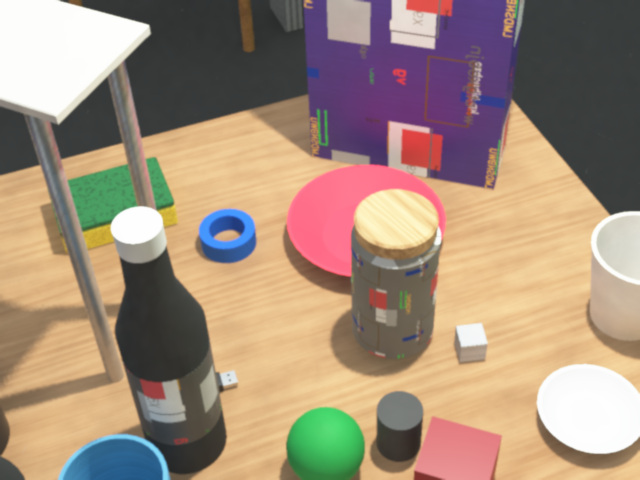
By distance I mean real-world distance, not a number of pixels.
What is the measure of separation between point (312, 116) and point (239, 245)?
15.2cm

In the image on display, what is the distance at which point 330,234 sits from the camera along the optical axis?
2.931 ft

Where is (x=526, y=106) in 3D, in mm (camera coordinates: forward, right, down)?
(2235, 463, -299)

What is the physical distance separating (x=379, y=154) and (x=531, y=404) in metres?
0.293

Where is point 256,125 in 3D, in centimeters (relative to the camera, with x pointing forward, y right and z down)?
(100.9, -6.4, -11.6)

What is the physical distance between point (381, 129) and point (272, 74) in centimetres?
146.6

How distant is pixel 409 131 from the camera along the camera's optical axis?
91.2cm

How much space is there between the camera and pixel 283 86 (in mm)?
2315

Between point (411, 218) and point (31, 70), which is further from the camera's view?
point (411, 218)

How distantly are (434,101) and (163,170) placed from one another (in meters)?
0.273

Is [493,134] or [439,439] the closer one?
[439,439]

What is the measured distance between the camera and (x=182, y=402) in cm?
67.1

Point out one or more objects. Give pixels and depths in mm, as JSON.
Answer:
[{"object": "bowl", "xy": [590, 408], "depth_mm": 757}]

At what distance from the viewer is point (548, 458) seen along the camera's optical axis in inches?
28.85

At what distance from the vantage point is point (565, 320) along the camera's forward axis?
0.822 metres

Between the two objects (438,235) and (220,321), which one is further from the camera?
(220,321)

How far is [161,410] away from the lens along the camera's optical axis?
26.55 inches

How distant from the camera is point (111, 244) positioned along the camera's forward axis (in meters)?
0.899
